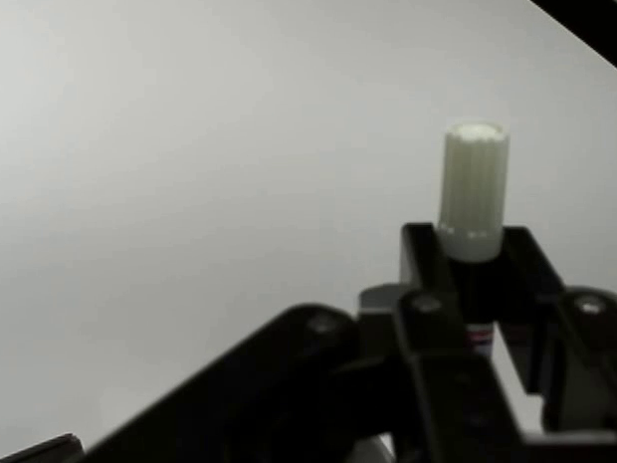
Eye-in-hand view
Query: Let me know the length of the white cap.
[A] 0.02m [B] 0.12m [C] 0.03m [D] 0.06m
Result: C
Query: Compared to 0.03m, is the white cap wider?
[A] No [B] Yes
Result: A
